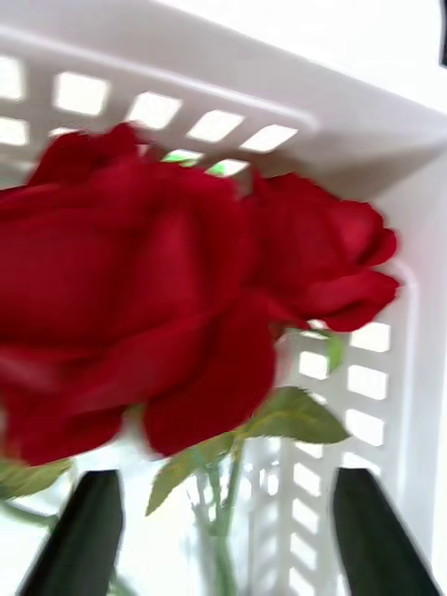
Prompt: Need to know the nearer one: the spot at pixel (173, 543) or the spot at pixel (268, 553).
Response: the spot at pixel (173, 543)

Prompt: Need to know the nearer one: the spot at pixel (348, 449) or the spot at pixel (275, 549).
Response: the spot at pixel (348, 449)

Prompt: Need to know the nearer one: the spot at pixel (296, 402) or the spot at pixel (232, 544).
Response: the spot at pixel (296, 402)

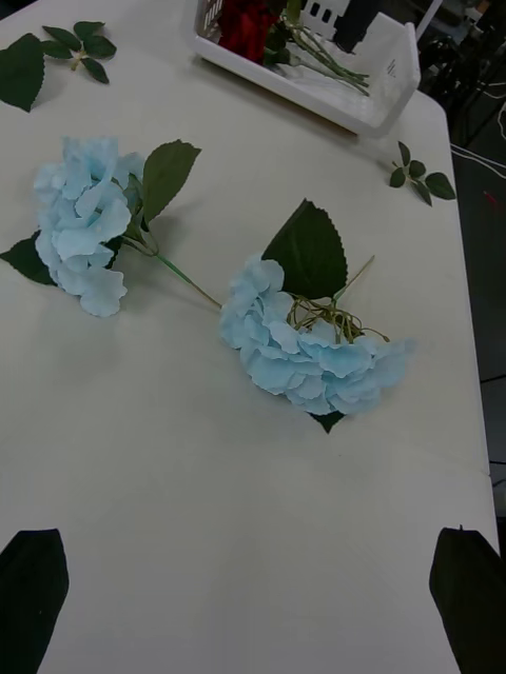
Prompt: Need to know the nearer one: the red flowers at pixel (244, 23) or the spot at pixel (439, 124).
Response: the red flowers at pixel (244, 23)

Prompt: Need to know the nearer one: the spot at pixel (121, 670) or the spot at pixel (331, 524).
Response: the spot at pixel (121, 670)

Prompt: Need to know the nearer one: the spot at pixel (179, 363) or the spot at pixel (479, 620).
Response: the spot at pixel (479, 620)

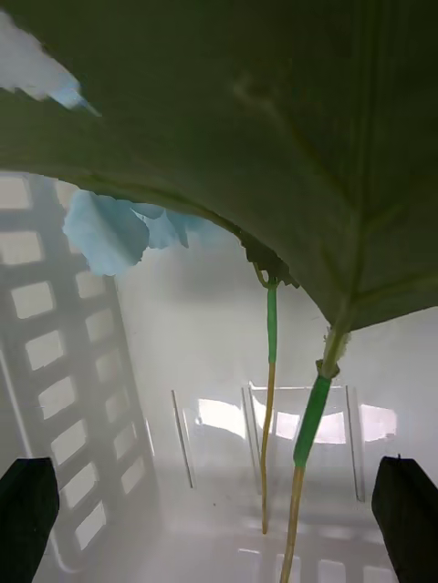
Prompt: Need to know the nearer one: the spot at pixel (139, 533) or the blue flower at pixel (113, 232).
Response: the blue flower at pixel (113, 232)

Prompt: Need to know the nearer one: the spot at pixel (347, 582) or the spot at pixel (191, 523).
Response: the spot at pixel (347, 582)

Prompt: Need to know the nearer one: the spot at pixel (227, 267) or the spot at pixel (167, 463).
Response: the spot at pixel (227, 267)

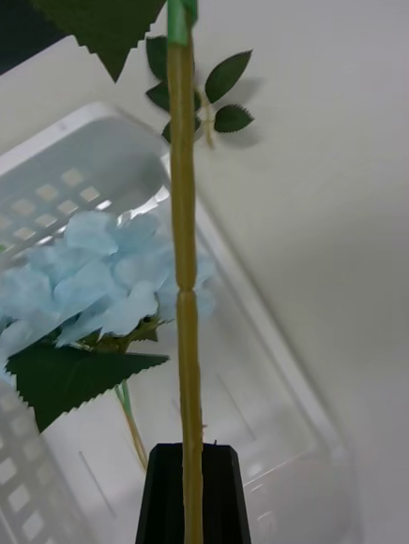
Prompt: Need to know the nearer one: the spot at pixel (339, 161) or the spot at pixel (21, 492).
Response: the spot at pixel (21, 492)

